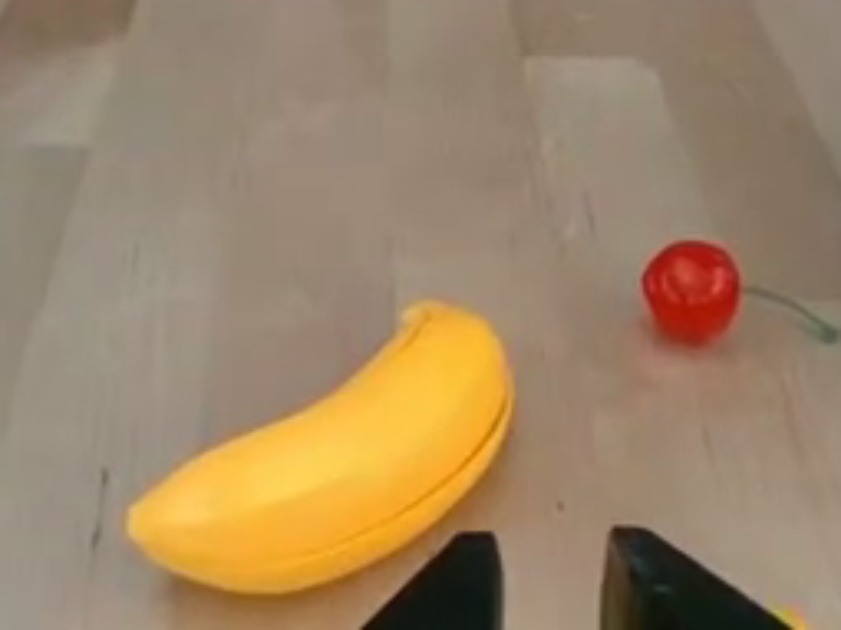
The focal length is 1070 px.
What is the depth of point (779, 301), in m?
0.293
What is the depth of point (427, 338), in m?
0.237
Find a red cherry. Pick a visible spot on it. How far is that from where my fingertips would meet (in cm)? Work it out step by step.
Where the fingertips would meet: pixel (544, 583), depth ≈ 11.0 cm
Red cherry: pixel (690, 291), depth ≈ 26.8 cm
Ahead = object depth − fingertip depth = 26.8 − 11.0 = 15.8 cm
Right of the fingertips ≈ 5.1 cm
Down from the fingertips ≈ -4.5 cm
Straight-line distance = √(ahead² + right² + down²) = √(15.8² + 5.1² + (-4.5)²) = 17.2 cm
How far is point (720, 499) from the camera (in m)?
0.246
